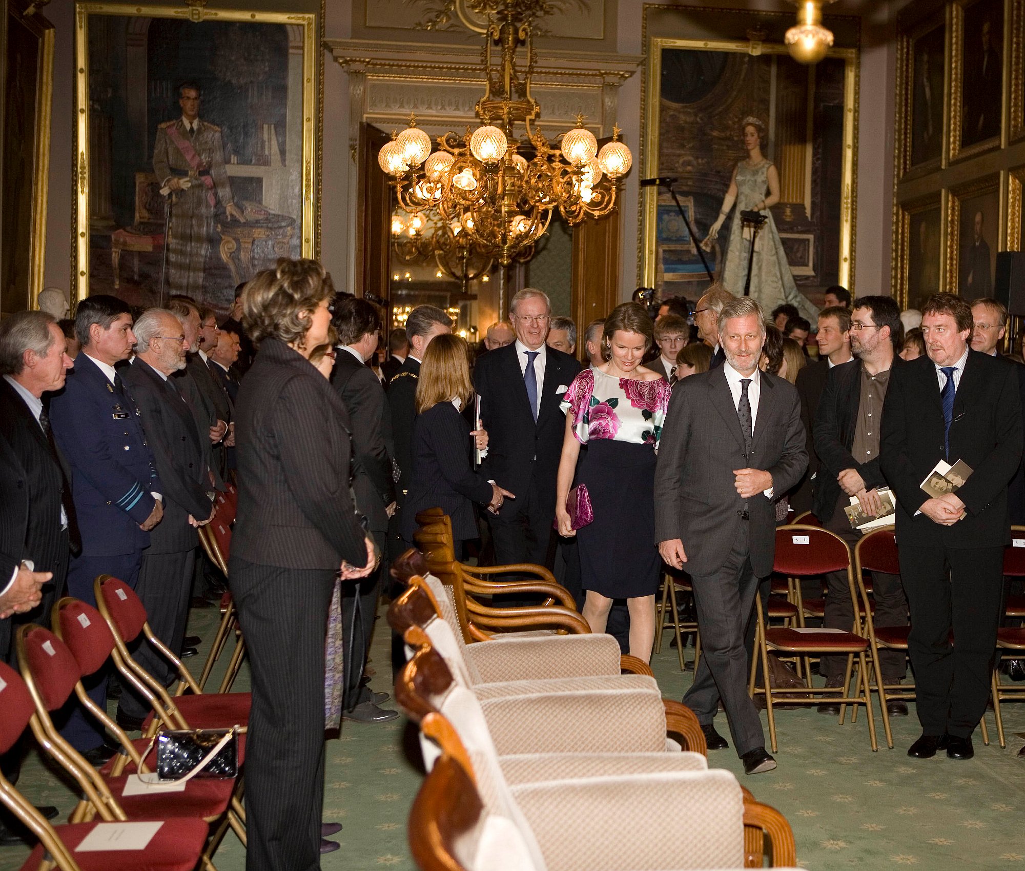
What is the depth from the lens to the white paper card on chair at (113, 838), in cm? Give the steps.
Edges: (74, 850), (163, 821)
Real size across the line of sight ~ 21.6 cm
Apparent size = sqrt((163 - 74)**2 + (850 - 821)**2) = 94 px
Focal length ~ 1080 px
Depth = focal length * real size / apparent size = 1080 * 21.6 / 94 = 248.2 cm
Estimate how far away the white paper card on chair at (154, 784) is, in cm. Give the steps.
Edges: (124, 785), (187, 780)
Real size across the line of sight ~ 17.1 cm
Apparent size = sqrt((187 - 124)**2 + (785 - 780)**2) = 63 px
Depth = focal length * real size / apparent size = 1080 * 17.1 / 63 = 293.1 cm
